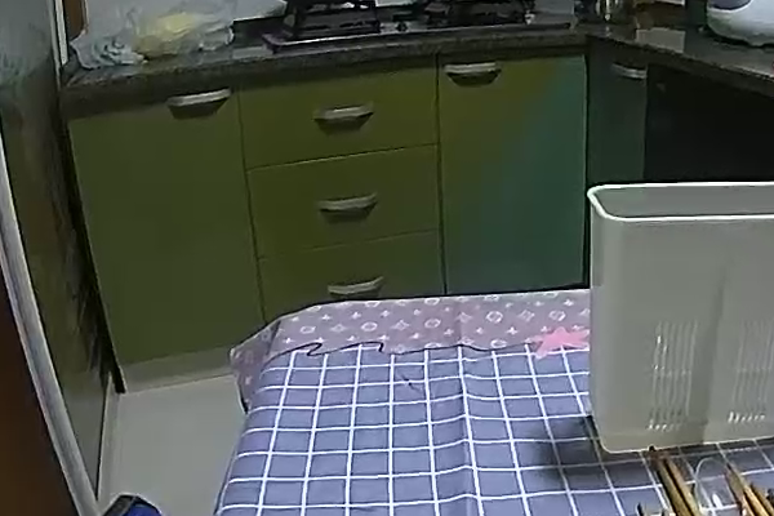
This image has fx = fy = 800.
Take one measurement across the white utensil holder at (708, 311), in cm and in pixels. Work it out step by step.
Real span ~ 17.0 cm
Opposite edges: (714, 182), (714, 446)
Span in the image = 446 - 182 = 264 px
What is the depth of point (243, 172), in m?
1.773
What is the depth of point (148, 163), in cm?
168.1
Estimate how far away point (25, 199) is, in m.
1.266
